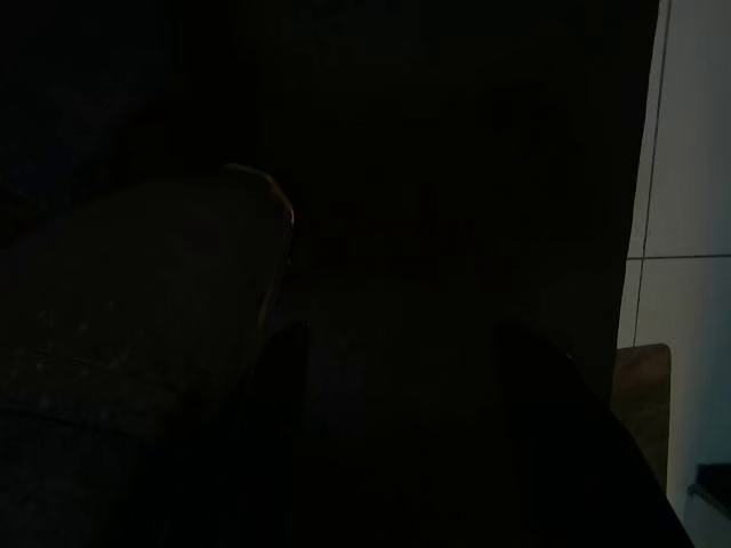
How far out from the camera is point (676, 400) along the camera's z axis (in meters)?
1.04

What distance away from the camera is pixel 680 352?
1027mm

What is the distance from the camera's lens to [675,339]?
1.02m
